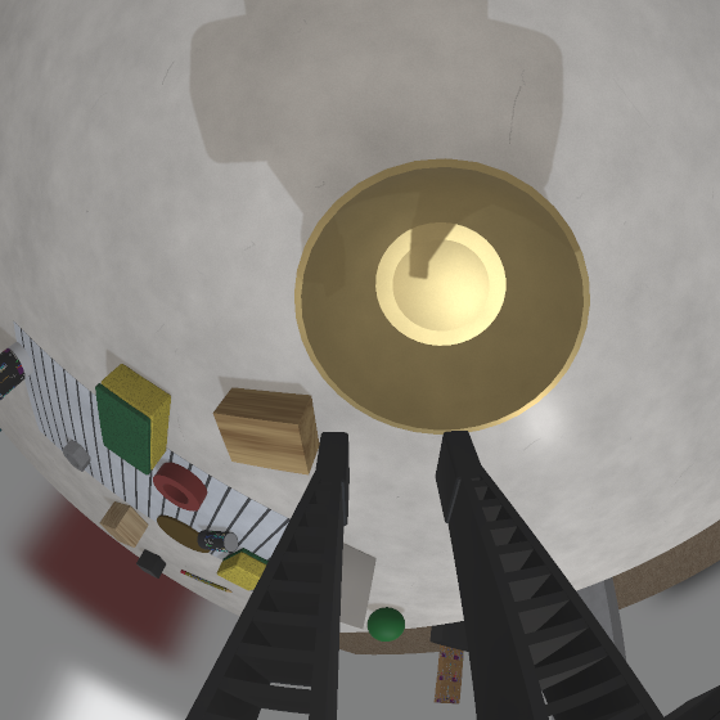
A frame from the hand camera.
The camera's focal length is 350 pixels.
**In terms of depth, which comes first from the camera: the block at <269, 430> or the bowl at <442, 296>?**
The bowl.

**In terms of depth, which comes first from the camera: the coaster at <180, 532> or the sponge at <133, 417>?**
The sponge.

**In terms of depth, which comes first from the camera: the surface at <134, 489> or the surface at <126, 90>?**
The surface at <126, 90>.

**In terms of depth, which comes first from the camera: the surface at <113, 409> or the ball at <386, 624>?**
The surface at <113, 409>.

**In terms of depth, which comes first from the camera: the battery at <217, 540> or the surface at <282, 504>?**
The surface at <282, 504>.

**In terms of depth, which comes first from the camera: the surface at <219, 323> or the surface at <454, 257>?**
The surface at <454, 257>.

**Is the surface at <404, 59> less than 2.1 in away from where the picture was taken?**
Nope.

